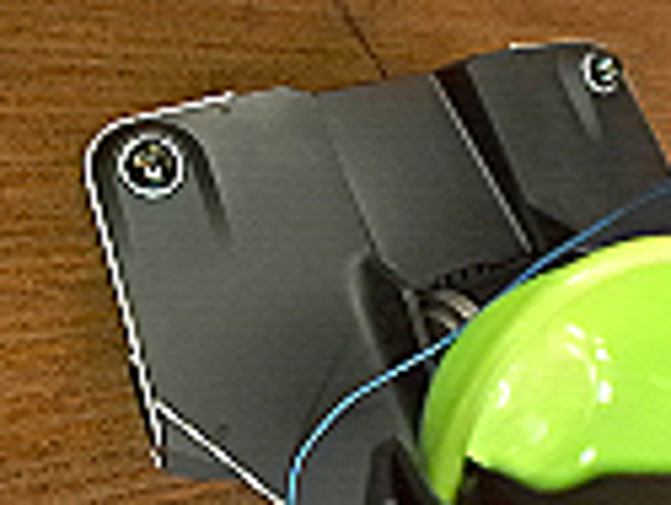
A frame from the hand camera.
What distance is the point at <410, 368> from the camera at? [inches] ~17.2 in.
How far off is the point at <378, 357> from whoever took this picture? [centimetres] ~43.3 cm.
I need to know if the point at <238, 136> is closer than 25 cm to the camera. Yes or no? No.
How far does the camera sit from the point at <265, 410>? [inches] ~15.9 in.
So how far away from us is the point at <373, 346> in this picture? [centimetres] ~43.4 cm.
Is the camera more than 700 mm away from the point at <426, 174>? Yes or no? No.
